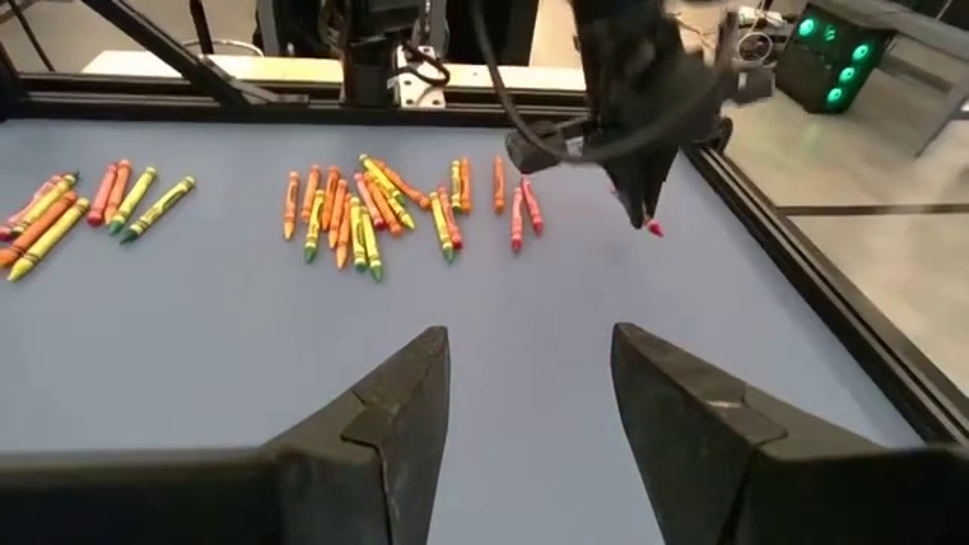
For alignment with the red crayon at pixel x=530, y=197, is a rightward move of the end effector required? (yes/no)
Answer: Yes.
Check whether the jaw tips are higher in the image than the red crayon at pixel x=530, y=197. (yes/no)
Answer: No.
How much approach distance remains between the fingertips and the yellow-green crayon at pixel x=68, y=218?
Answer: About 27.9 cm.
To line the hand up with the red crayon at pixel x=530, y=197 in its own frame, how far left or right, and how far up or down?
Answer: Right: 3.5 cm and down: 4.5 cm.
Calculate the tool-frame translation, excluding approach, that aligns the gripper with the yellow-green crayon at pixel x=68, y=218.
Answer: Left: 33.8 cm and down: 4.3 cm.
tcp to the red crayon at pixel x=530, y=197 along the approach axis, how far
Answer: About 36.6 cm.
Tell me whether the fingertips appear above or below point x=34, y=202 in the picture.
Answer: Below.
